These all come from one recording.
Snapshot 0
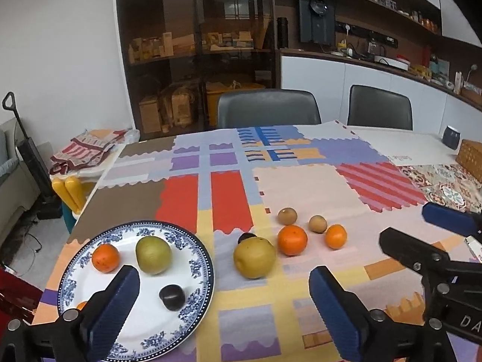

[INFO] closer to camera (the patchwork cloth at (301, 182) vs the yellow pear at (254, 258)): The yellow pear.
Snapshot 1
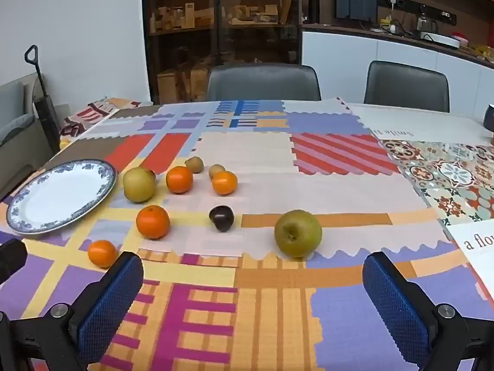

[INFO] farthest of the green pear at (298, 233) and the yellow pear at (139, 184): The yellow pear.
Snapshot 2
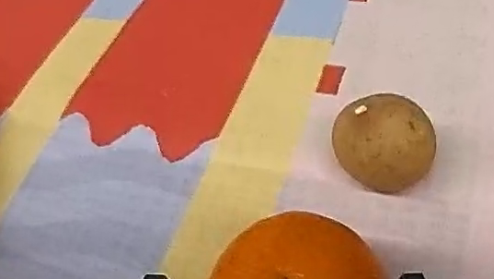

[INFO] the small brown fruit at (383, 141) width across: 2.7 cm.
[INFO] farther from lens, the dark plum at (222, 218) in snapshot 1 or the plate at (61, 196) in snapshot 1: The plate.
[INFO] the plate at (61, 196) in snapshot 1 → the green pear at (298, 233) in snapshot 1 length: 37.2 cm.
